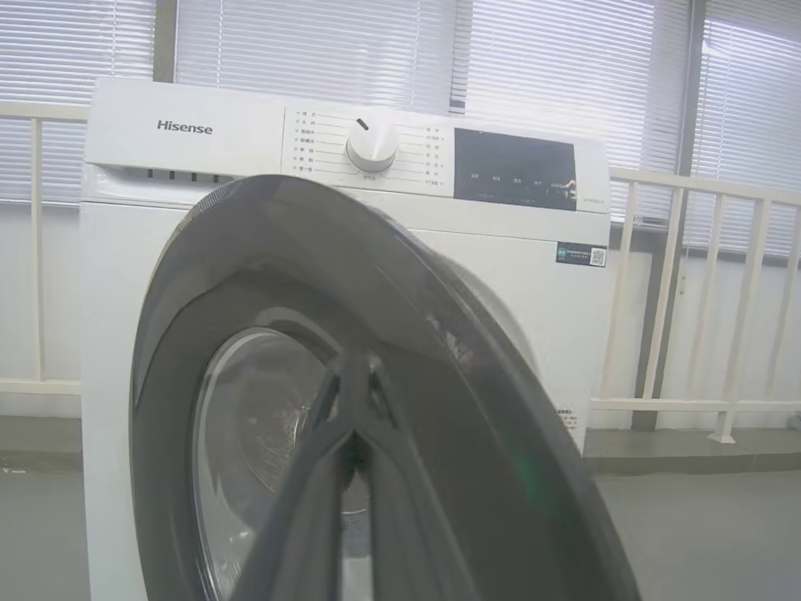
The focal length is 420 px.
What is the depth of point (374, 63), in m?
1.20
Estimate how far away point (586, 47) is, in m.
1.27
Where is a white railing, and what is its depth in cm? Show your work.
Pixel: (727, 406)
Opposite edges: (745, 411), (763, 188)
Size in the image = sqrt((763 - 745)^2 + (411 - 188)^2) = 224 px
True size ≈ 74.6 cm
Depth = focal length * true size / size in the image = 420 * 74.6 / 224 = 139.9 cm
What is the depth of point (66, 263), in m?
1.13
